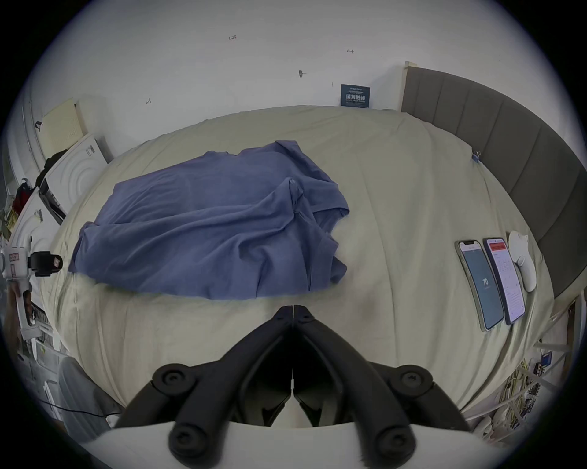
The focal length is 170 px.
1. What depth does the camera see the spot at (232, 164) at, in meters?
About 0.309 m from the camera.
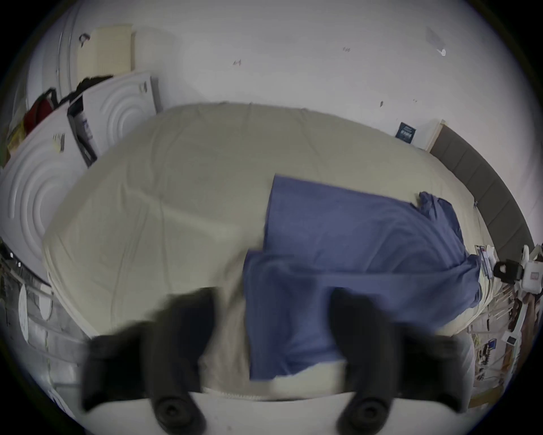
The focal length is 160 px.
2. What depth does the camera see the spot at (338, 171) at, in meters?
About 0.407 m from the camera.
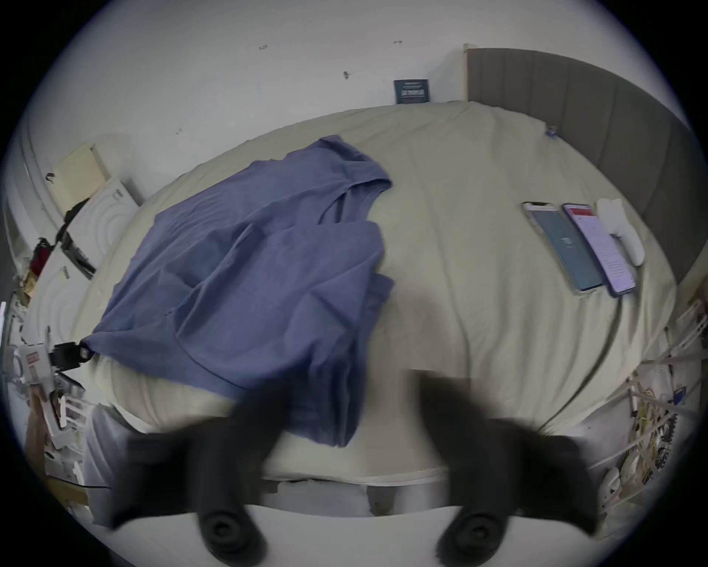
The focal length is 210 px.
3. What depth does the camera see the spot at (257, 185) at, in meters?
About 0.334 m from the camera.
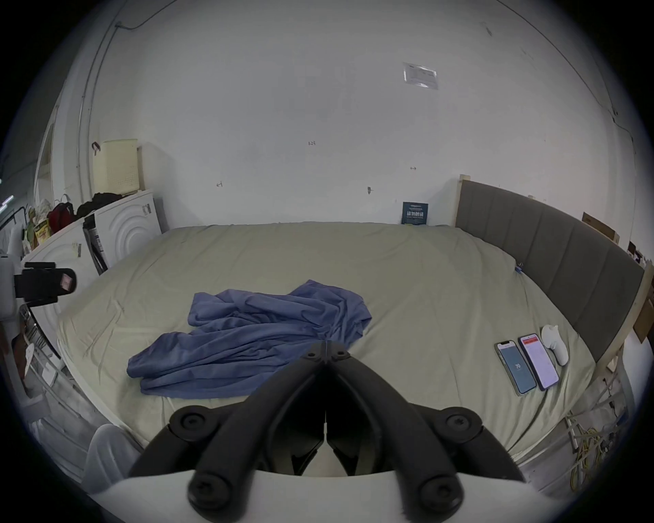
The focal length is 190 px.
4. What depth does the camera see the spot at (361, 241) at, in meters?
About 0.809 m from the camera.
